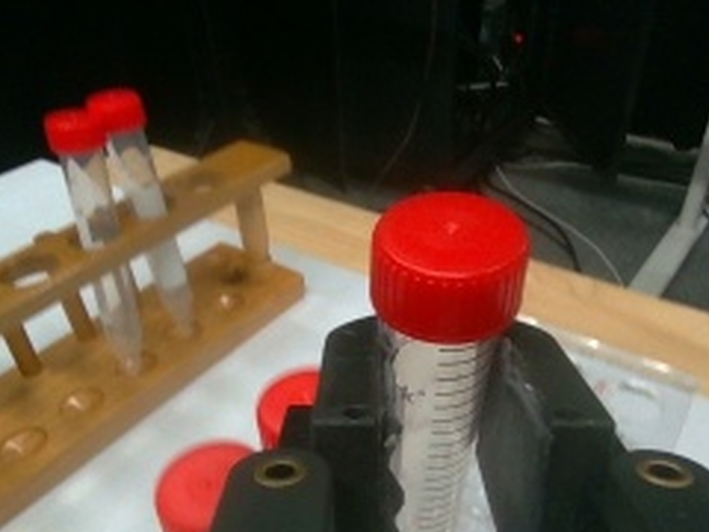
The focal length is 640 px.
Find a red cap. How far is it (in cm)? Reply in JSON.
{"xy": [447, 234], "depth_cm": 7.2}
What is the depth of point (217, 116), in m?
1.530
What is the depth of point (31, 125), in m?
1.191
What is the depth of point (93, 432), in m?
0.278
